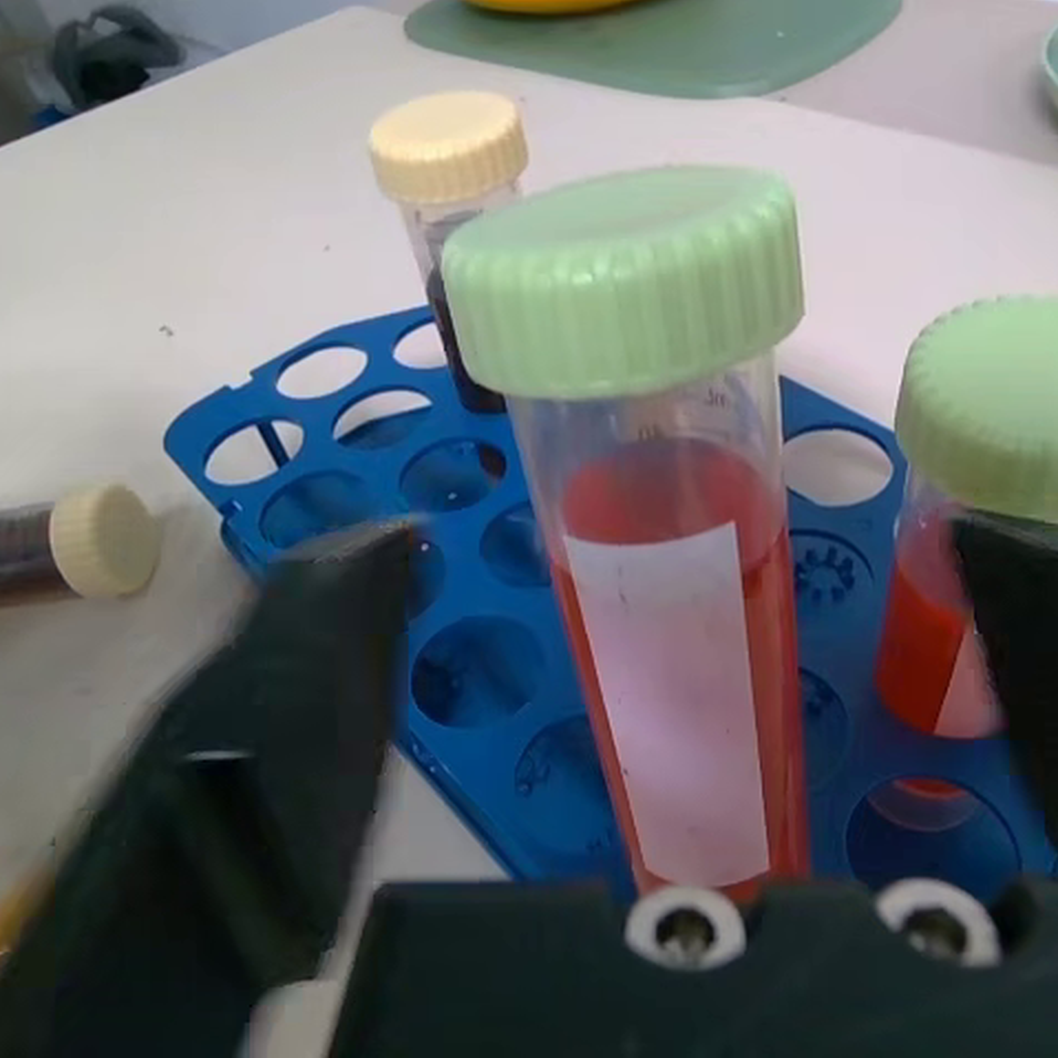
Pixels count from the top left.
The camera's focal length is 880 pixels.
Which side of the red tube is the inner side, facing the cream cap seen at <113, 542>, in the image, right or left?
Left

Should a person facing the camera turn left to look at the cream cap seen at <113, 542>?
No

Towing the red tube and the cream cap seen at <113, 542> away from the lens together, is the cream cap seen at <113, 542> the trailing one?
No

